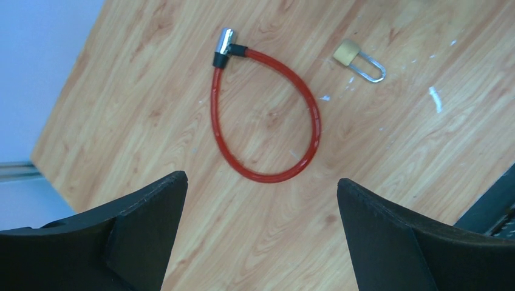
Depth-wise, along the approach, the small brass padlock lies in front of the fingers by 0.246 m.
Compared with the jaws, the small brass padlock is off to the right.
